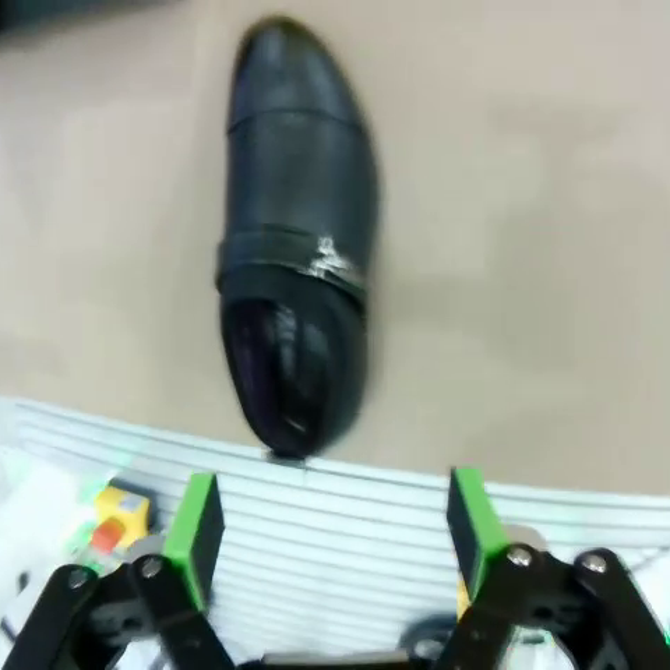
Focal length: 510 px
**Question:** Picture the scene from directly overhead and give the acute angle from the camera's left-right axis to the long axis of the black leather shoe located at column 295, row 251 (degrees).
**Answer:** 84

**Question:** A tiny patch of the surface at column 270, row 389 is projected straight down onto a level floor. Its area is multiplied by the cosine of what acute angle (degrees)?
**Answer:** 4

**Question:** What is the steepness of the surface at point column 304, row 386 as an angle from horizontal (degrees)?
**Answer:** 26

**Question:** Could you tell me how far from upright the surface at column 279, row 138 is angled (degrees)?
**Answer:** 67

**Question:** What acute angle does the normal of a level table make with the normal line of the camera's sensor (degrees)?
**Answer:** 24

